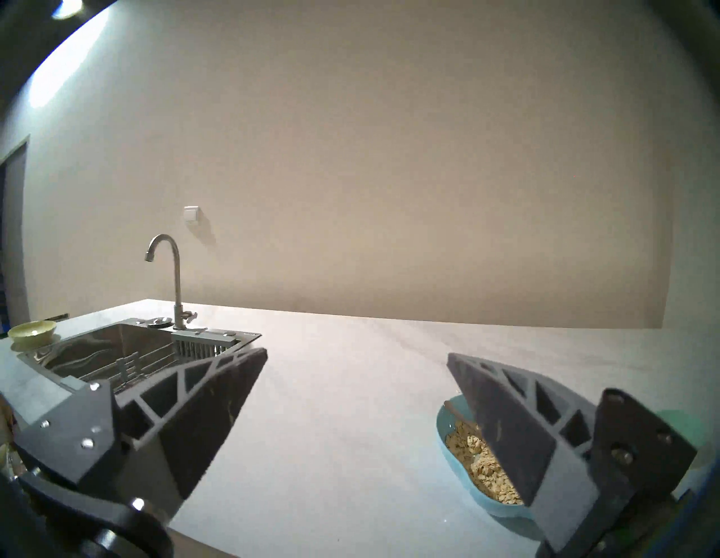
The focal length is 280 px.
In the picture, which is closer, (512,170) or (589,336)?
(589,336)

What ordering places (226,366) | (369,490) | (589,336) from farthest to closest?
(589,336), (369,490), (226,366)

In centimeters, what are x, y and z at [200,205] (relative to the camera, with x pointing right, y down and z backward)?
(-75.0, -35.4, -122.6)

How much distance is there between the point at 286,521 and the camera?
25.4 cm

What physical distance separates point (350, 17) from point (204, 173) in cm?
96.1

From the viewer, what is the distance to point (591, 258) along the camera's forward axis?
3.372ft

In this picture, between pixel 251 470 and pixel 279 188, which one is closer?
pixel 251 470

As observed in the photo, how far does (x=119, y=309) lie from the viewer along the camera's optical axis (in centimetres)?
109.2

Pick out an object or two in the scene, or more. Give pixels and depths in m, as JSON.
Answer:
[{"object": "blue bowl", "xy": [443, 425], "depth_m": 0.361}]

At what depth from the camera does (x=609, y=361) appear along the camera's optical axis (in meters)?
0.629

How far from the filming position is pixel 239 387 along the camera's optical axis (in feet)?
0.286

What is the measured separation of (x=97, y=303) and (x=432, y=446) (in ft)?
6.521

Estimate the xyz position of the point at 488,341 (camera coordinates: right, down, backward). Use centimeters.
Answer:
(39.9, 18.8, -81.6)

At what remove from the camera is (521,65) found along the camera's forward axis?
93.8cm

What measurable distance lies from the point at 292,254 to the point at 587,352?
1132 mm

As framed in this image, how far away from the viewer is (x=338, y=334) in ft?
2.838

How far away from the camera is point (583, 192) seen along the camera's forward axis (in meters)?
0.992

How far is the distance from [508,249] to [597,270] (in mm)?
419
